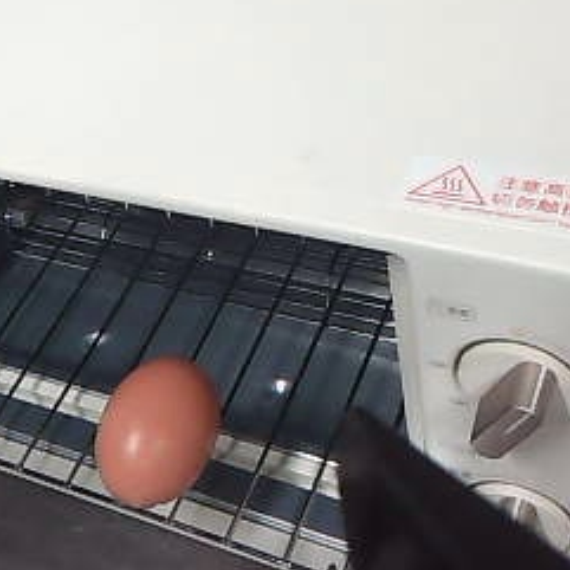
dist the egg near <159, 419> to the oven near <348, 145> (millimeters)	147
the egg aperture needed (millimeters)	44
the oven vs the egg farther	egg
